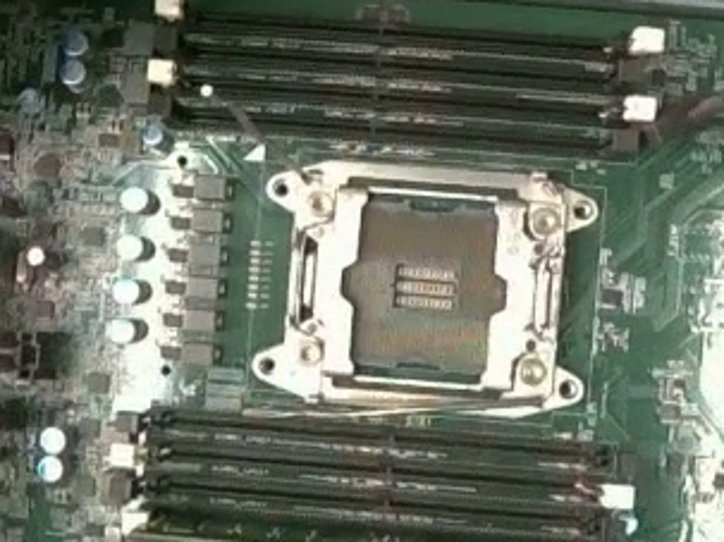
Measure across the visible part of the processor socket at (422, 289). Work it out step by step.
Physical span ~ 8.3 cm
Opposite edges: (291, 280), (560, 300)
Span in the image = sqrt((560 - 291)**2 + (300 - 280)**2) = 270 px
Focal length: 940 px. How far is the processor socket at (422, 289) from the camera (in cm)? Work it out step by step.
Distance from the camera = focal length * physical span / span in the image = 940 * 8.3 / 270 = 28.9 cm
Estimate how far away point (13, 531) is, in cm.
30.1
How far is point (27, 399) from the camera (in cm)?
29.9
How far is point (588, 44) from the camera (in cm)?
29.0
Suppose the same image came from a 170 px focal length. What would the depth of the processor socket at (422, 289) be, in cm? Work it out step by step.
Distance from the camera = focal length * physical span / span in the image = 170 * 8.3 / 270 = 5.2 cm
